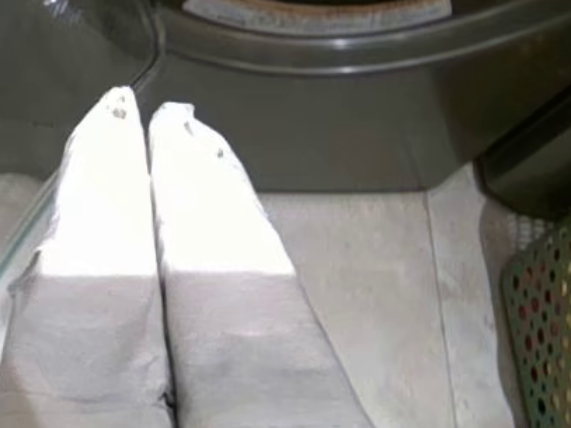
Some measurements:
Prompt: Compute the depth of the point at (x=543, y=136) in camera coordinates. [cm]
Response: Roughly 108.3 centimeters.

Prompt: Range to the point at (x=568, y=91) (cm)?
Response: Roughly 103.9 centimeters.

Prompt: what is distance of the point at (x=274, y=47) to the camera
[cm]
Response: Roughly 80.6 centimeters.

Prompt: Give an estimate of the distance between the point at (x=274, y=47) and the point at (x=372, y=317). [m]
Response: Roughly 0.401 meters.

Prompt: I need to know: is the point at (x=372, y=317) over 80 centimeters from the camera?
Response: Yes.

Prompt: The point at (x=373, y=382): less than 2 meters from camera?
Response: Yes.

